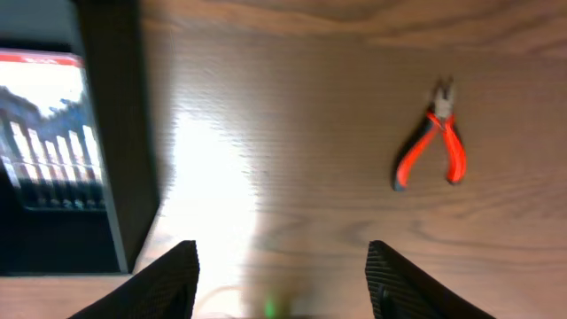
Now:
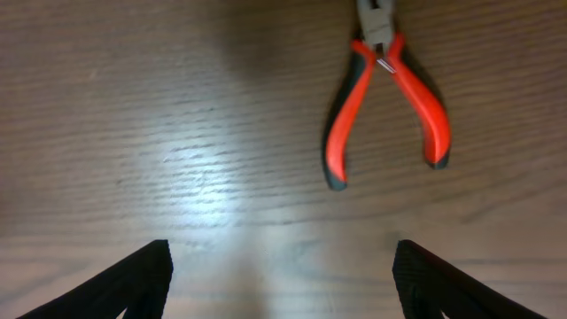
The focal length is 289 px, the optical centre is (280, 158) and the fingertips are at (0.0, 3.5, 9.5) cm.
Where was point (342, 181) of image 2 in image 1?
[403, 186]
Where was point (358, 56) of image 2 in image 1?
[428, 120]
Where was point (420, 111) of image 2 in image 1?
[452, 154]
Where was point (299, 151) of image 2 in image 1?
[378, 166]
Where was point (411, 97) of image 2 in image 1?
[450, 146]
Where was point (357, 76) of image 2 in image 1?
[426, 131]
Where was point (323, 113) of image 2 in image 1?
[399, 147]
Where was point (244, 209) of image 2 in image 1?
[336, 198]
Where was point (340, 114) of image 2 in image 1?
[413, 150]
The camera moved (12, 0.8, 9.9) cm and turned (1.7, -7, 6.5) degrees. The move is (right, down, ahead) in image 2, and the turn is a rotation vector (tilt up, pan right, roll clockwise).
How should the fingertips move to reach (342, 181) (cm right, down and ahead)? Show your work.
Same point in image 1: (403, 186)
Lens distortion: small
Without the rotation = (403, 186) rotated by (-1.7, 7, -6.5) degrees = (451, 180)
Parallax in x = 451 − 342 = 109 px
Pixels from centre = 451 − 280 = 171 px
Depth = (focal length × move right − pixels from centre × move ahead) / parallax = (289 × 12 − 171 × 9.9) / 109 = (3468 − 1692.9) / 109 = 1775.1 / 109 = 16.3 cm
Right of the camera = (x − centre x) × depth / focal length = (342 − 280) × 16.3 / 289 = 3.5 cm
Down from the camera = (y − centre y) × depth / focal length = (181 − 158) × 16.3 / 289 = 1.3 cm
From the fingertips = (right, down, depth) − fingertips = (3.5, 1.3, 16.3) − (0.0, 3.5, 9.5) = (3.5, -2.2, 6.8) cm
Would closing now pinch that exact spot? no
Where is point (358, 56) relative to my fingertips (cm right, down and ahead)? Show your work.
Same point in image 1: (428, 120)
Lens distortion: small
Without the rotation = (428, 120) rotated by (-1.7, 7, -6.5) degrees = (470, 106)
Parallax in x = 470 − 358 = 112 px
Pixels from centre = 470 − 280 = 190 px
Depth = (focal length × move right − pixels from centre × move ahead) / parallax = (289 × 12 − 190 × 9.9) / 112 = (3468 − 1881) / 112 = 1587 / 112 = 14.2 cm
Right of the camera = (x − centre x) × depth / focal length = (358 − 280) × 14.2 / 289 = 3.8 cm
Down from the camera = (y − centre y) × depth / focal length = (56 − 158) × 14.2 / 289 = -5.0 cm
From the fingertips = (right, down, depth) − fingertips = (3.8, -5.0, 14.2) − (0.0, 3.5, 9.5) = (3.8, -8.5, 4.7) cm
Would closing now pinch that exact spot? no
